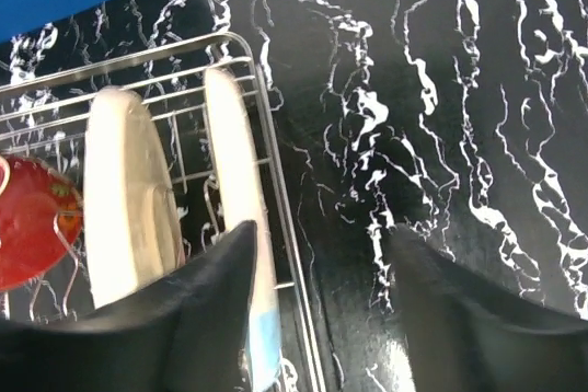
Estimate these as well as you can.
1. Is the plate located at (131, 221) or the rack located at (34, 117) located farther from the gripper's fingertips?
the rack
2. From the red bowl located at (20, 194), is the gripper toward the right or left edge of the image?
right
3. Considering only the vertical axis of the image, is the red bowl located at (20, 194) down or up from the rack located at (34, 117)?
down
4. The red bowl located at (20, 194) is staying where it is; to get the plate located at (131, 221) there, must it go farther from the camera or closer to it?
farther
